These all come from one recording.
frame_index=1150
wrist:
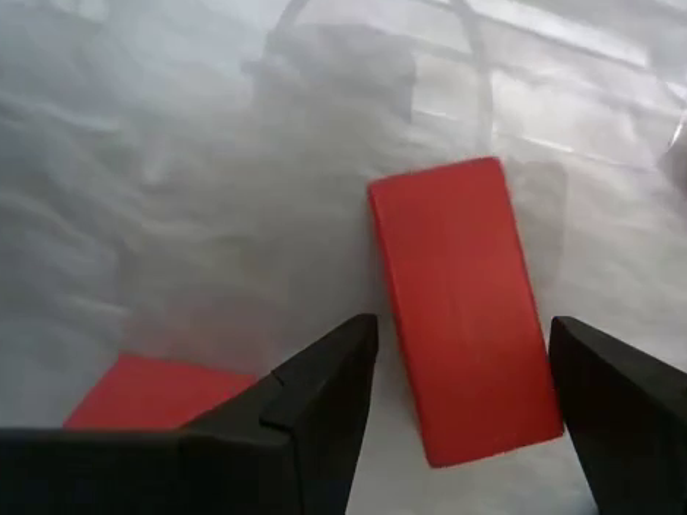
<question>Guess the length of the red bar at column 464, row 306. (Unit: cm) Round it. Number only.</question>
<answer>6</answer>
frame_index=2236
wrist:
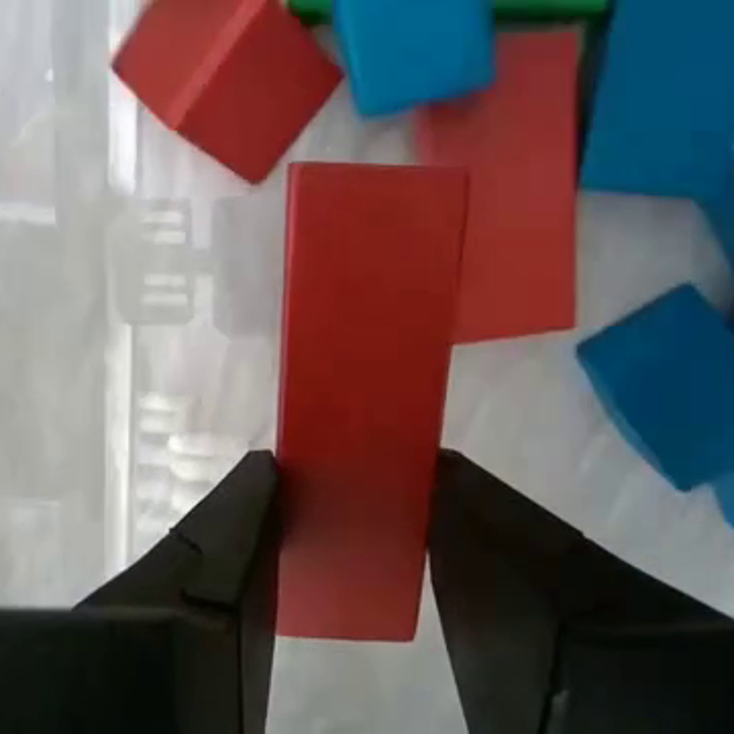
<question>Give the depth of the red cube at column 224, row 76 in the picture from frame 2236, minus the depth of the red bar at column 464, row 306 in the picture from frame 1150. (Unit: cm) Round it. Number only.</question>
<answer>3</answer>
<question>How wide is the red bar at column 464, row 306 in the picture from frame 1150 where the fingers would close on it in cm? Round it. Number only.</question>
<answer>3</answer>
